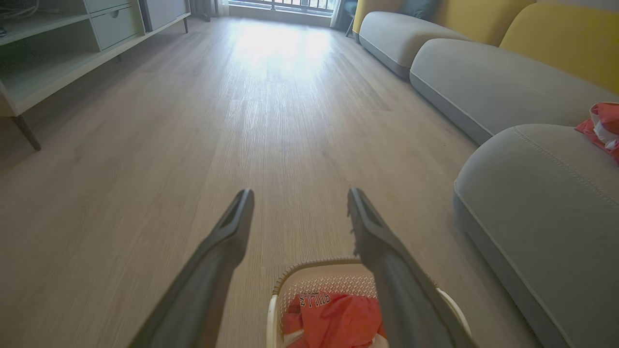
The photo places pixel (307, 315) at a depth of 0.4m.
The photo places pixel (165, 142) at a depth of 0.9m.
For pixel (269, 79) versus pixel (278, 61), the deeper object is pixel (278, 61).
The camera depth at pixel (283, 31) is 2.7m.
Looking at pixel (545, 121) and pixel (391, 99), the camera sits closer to pixel (545, 121).
